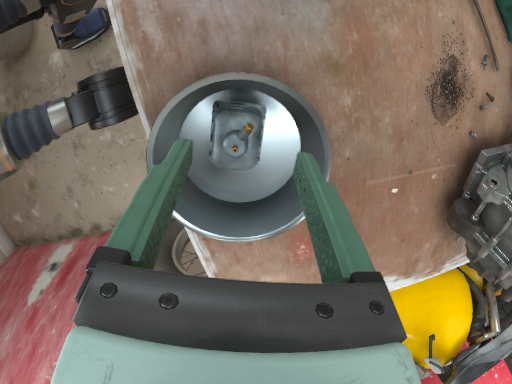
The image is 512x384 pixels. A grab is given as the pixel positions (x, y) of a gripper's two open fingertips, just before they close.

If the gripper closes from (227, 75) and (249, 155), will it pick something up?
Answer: No

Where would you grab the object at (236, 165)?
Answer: [[200, 131], [274, 140]]

